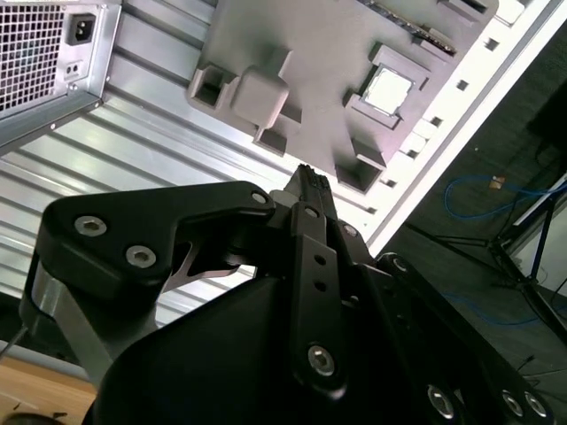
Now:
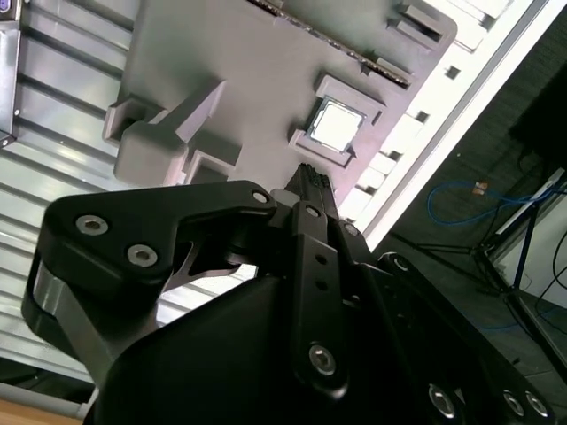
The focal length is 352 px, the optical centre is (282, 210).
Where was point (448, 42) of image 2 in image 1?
[490, 16]
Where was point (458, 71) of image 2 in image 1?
[497, 43]
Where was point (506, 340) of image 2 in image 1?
[520, 336]
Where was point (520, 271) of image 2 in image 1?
[537, 264]
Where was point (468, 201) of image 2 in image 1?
[485, 195]
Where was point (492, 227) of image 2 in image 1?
[508, 221]
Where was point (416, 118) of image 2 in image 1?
[457, 86]
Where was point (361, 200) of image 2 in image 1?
[403, 163]
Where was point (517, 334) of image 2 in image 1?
[532, 330]
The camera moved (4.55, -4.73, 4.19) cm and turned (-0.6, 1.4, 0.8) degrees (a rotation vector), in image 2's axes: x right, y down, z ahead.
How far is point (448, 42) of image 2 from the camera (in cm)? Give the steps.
In image 1: (490, 16)
Lens distortion: small
Corrected for the turn = (490, 16) rotated by (0.6, -1.4, -0.8) degrees = (477, 11)
Parallax in y = 11 − 42 = -31 px
Pixels from centre = 11 − 210 = -199 px
Depth = (focal length × move down − pixels from centre × move ahead) / parallax = (352 × (-4.73) − (-199) × 4.19) / (-31) = (-1664.96 − (-833.81)) / (-31) = -831.15 / (-31) = 26.8 cm
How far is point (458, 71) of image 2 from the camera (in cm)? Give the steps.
In image 1: (497, 43)
Lens distortion: small
Corrected for the turn = (497, 43) rotated by (0.6, -1.4, -0.8) degrees = (484, 38)
Parallax in y = 38 − 71 = -33 px
Pixels from centre = 38 − 210 = -172 px
Depth = (focal length × move down − pixels from centre × move ahead) / parallax = (352 × (-4.73) − (-172) × 4.19) / (-33) = (-1664.96 − (-720.68)) / (-33) = -944.28 / (-33) = 28.6 cm
